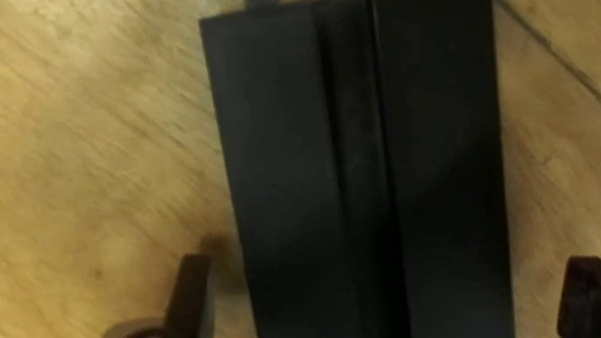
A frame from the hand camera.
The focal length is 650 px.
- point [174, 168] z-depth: 6.7 in
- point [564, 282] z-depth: 6.4 in
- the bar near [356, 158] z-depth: 6.4 in
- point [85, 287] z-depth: 7.0 in
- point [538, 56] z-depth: 6.3 in
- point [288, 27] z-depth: 5.8 in
